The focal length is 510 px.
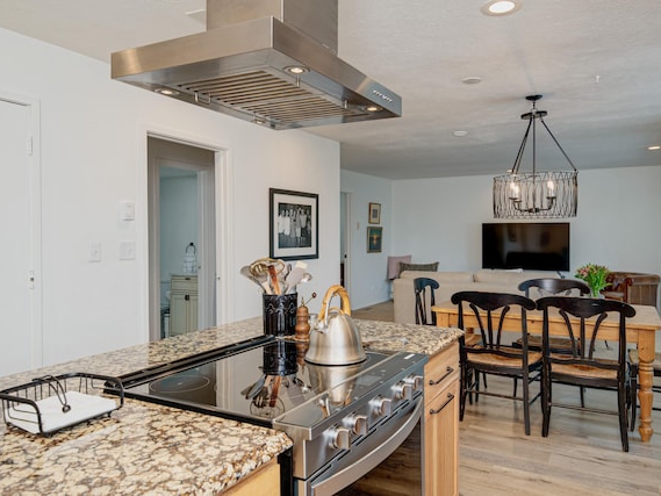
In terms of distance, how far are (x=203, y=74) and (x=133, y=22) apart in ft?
4.93

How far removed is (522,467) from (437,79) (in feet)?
8.20

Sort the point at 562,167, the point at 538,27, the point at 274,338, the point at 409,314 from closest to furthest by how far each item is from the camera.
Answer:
the point at 274,338 < the point at 538,27 < the point at 409,314 < the point at 562,167

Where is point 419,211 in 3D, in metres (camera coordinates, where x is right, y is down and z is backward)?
(1.75, -0.70, -9.95)

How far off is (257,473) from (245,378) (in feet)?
1.66

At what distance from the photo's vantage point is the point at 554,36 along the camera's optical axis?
2724 millimetres

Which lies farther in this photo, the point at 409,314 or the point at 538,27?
the point at 409,314

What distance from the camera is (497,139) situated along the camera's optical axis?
5.75m

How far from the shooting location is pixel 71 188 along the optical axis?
3019 millimetres

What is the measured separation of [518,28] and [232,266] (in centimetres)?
270

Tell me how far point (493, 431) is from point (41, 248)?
2.97m

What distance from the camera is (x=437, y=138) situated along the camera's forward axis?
5.66 m

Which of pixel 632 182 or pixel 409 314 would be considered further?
pixel 632 182

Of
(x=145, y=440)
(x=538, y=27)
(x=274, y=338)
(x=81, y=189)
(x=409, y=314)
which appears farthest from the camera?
(x=409, y=314)

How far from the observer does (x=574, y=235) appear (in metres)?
8.63

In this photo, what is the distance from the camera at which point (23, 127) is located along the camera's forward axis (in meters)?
2.80

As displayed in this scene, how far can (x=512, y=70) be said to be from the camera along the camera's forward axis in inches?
130

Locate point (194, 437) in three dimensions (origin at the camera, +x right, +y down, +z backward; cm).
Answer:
(-29, 40, -108)

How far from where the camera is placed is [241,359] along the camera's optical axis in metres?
1.77

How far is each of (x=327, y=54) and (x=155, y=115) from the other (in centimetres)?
242

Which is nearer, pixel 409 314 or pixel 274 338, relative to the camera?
pixel 274 338

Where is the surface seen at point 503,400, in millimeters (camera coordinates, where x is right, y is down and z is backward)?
(1338, 1176, -3915)

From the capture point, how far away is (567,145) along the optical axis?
19.9ft
